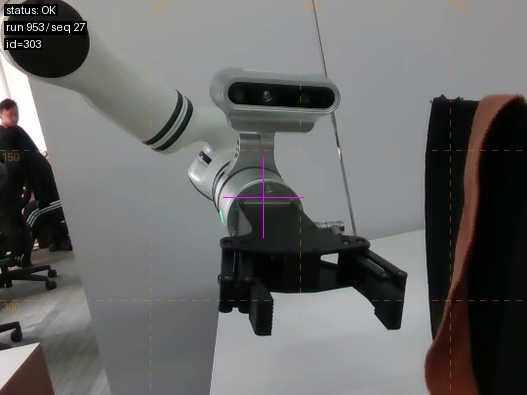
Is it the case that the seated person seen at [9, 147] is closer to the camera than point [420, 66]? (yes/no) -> No.
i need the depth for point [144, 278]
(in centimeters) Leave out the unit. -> 85.0
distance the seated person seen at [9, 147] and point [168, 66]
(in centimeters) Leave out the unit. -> 285.6
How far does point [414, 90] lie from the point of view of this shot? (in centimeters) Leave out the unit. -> 82.8
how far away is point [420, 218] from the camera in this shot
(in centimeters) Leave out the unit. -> 85.4
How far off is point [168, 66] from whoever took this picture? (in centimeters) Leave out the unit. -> 80.9
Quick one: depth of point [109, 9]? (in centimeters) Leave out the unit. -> 79.5
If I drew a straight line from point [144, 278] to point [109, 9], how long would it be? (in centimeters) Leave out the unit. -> 37.4
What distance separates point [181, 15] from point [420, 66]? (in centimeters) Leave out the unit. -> 33.8
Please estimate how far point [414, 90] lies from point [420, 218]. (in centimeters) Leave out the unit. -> 18.3
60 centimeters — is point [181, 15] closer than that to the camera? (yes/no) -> No.
